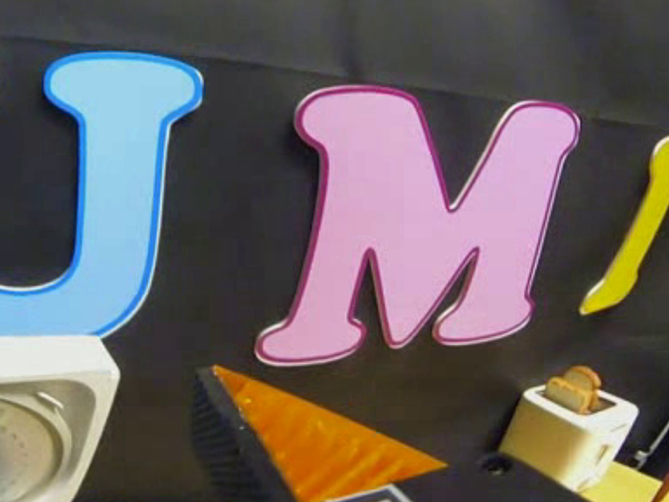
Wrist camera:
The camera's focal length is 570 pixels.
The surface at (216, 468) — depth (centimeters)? I'd say 13 cm.
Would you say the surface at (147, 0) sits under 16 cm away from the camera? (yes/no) no
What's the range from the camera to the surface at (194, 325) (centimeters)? 49 cm or so.
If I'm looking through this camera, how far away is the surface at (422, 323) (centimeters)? It's roughly 60 cm from the lens.
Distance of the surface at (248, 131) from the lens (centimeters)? Estimated at 45 cm.
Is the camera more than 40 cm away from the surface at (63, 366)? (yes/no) no
